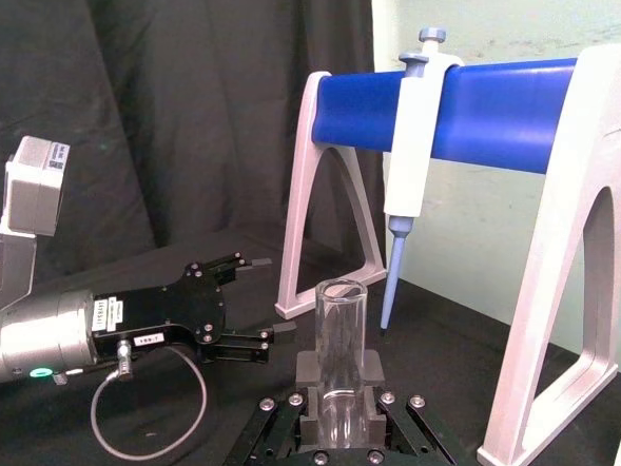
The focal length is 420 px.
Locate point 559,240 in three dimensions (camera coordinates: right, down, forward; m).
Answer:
(0.146, 0.005, 0.243)

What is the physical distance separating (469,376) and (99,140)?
23.63 inches

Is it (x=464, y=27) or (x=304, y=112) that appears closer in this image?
(x=304, y=112)

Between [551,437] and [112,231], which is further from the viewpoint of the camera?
[112,231]

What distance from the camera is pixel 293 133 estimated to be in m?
0.812

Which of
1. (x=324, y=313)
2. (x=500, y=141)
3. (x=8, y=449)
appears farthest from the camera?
(x=8, y=449)

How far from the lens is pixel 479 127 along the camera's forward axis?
11.46 inches

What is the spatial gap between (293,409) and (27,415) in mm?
381

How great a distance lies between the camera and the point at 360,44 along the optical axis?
79.2 centimetres

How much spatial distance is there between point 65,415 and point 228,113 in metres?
0.533

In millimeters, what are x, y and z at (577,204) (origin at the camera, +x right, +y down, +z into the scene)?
(152, -17, 237)

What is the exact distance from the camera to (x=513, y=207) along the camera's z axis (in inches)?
28.31

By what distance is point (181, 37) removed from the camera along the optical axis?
66.5cm

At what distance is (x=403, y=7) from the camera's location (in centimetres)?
75.7

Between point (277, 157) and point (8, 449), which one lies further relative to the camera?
point (277, 157)

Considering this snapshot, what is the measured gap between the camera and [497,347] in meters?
0.434

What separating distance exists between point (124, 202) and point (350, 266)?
384mm

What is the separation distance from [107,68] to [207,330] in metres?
0.501

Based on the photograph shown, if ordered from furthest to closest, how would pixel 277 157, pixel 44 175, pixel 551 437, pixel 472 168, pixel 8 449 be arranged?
pixel 277 157, pixel 472 168, pixel 8 449, pixel 551 437, pixel 44 175

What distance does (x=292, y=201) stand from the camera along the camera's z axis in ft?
1.586

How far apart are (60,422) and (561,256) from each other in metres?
0.430

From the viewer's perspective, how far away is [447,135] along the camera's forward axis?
0.311 meters

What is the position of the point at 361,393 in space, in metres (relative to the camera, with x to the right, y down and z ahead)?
(0.018, 0.056, 0.144)
